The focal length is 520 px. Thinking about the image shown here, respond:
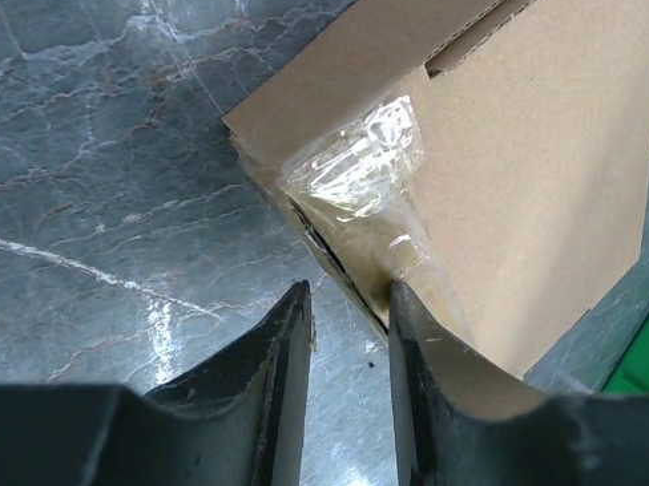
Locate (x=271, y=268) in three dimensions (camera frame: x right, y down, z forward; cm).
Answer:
(-1.6, 0.8, 16.5)

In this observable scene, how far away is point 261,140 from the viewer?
0.362 ft

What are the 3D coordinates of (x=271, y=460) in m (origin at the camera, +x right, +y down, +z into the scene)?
(-0.006, 0.026, 0.065)

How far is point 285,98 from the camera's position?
118 mm

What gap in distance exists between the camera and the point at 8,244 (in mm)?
116

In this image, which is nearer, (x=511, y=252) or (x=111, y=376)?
(x=111, y=376)

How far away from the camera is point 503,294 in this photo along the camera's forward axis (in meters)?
0.189

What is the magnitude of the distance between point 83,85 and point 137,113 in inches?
0.49

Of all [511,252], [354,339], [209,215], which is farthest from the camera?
[354,339]

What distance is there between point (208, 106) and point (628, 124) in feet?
0.463

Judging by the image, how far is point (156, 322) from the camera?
0.151m

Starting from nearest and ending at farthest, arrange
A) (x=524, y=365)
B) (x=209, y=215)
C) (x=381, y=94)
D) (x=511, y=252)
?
1. (x=381, y=94)
2. (x=209, y=215)
3. (x=511, y=252)
4. (x=524, y=365)

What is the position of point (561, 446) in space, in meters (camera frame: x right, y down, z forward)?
(0.017, 0.015, 0.037)

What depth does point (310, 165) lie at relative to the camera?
0.105 m

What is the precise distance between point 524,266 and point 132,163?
0.138 meters

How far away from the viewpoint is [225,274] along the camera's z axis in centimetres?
15.6

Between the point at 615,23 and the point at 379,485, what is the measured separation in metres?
0.284

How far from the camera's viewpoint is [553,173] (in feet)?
0.531

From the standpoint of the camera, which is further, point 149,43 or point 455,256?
point 455,256

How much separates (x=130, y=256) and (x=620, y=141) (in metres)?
0.163

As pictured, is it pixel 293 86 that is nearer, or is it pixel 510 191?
pixel 293 86

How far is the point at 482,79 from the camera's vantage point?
0.119 meters

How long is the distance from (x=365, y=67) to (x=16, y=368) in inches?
4.44
